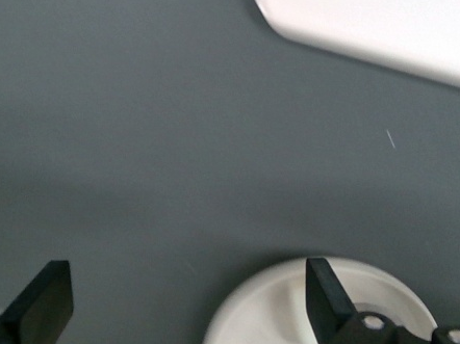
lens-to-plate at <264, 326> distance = 353 mm.
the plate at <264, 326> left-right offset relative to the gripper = Right: 53 mm.
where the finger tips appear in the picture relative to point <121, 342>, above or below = Above.
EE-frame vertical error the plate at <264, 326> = Down: 124 mm.
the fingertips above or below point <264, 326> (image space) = Above.
